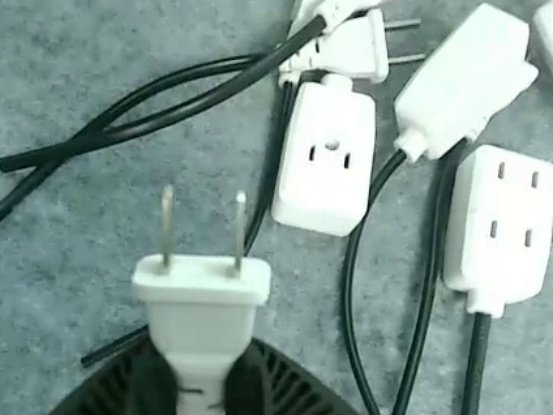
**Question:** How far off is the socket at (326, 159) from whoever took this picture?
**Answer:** Maybe 19.9 centimetres.

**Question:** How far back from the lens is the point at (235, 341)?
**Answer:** 11.5 centimetres from the camera.

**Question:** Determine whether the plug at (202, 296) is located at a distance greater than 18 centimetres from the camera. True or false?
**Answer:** False.

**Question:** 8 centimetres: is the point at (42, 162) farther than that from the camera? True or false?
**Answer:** True.

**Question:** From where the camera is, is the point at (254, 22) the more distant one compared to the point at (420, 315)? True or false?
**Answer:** True.

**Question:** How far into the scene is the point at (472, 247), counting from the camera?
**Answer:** Close to 19.6 centimetres.

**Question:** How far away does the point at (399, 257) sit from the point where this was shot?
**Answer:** Estimated at 21.0 centimetres.

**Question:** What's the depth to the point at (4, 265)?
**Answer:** I'd estimate 18.9 centimetres.

